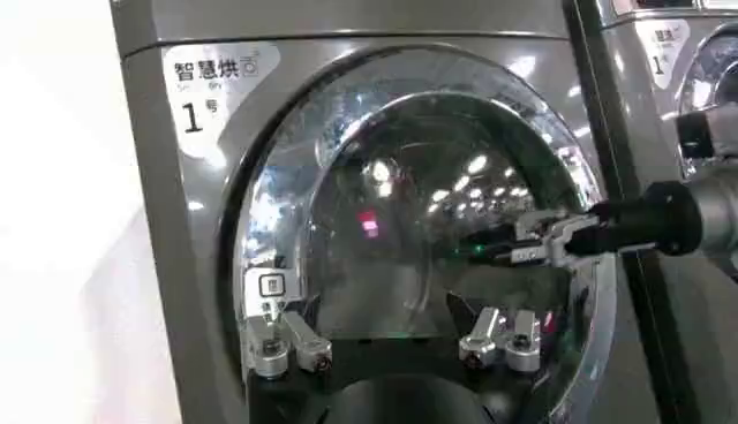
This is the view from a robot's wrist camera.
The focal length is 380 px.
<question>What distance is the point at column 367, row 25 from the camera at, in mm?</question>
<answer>Roughly 489 millimetres.</answer>
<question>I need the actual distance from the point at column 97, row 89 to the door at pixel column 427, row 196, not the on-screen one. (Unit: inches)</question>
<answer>16.4 inches or so.</answer>
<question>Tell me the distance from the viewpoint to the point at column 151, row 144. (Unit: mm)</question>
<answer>It's about 413 millimetres away.</answer>
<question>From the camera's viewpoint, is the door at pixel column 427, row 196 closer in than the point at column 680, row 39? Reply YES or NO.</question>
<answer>YES.</answer>
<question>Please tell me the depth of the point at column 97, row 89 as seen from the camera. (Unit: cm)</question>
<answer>The camera is 45.0 centimetres from the point at column 97, row 89.</answer>
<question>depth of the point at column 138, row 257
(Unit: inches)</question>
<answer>I'd estimate 17.1 inches.</answer>
